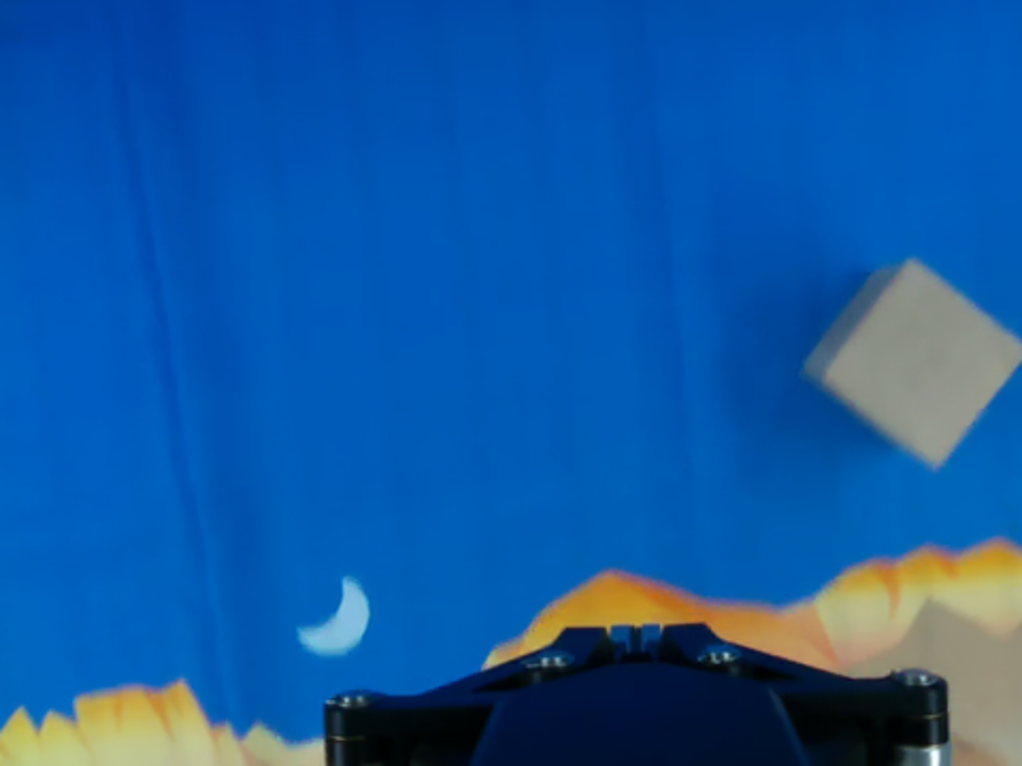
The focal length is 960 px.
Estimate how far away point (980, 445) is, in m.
0.45
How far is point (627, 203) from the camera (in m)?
0.44
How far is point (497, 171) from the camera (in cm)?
44.2
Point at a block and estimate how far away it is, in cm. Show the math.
Position in the image: (916, 358)
Endpoints: (868, 420), (962, 297)
Apparent size = √((962 - 868)² + (420 - 297)²) = 155 px
Physical size ≈ 6.1 cm
Depth = focal length · physical size / apparent size = 960 · 6.1 / 155 = 37.8 cm
